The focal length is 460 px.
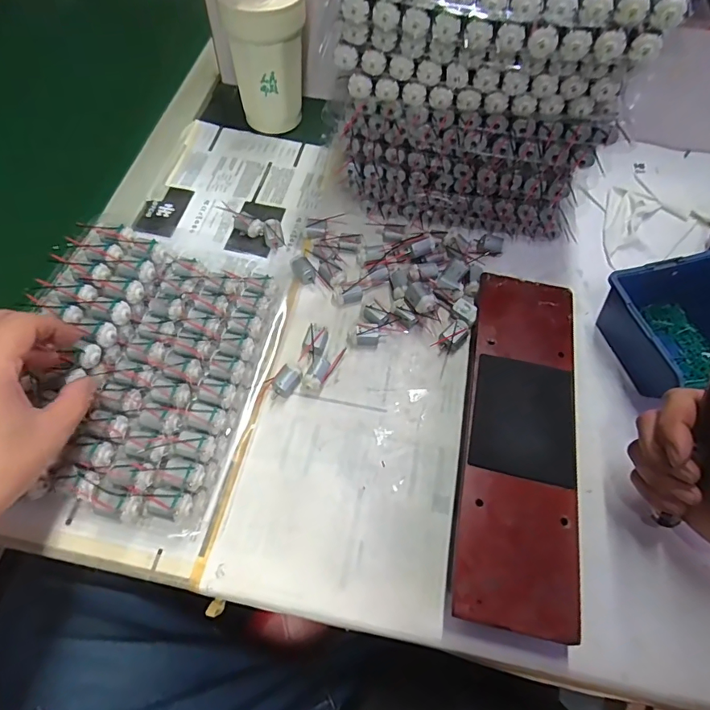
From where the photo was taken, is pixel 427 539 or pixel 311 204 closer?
pixel 427 539

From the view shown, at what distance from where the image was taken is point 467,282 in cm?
44.4

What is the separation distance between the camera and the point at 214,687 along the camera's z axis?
1.341 ft

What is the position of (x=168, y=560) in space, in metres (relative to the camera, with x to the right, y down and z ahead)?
(-0.136, 0.150, 0.335)

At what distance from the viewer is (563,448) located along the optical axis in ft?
1.15

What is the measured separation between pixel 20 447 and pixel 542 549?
33.4cm

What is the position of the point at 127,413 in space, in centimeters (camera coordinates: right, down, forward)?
(-17.5, 4.5, 35.3)

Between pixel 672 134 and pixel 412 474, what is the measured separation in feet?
2.95

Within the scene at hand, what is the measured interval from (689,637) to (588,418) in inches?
6.39

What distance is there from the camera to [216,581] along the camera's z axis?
1.079 feet

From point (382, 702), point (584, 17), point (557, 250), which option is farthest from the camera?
point (557, 250)

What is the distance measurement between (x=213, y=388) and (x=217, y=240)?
0.19 metres

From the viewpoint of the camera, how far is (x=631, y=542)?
0.35 m

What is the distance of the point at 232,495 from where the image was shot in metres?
0.36

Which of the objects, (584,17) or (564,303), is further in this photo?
(564,303)

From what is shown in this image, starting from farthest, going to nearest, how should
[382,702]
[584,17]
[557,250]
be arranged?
[557,250] > [382,702] > [584,17]

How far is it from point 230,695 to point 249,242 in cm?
42.5

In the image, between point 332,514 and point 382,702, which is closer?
point 332,514

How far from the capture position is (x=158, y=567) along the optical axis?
332 millimetres

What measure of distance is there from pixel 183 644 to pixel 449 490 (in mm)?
293

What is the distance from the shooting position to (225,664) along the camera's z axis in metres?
0.42

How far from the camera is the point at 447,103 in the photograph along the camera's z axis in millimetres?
376

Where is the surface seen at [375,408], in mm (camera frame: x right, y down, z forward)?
(18, 46, 397)
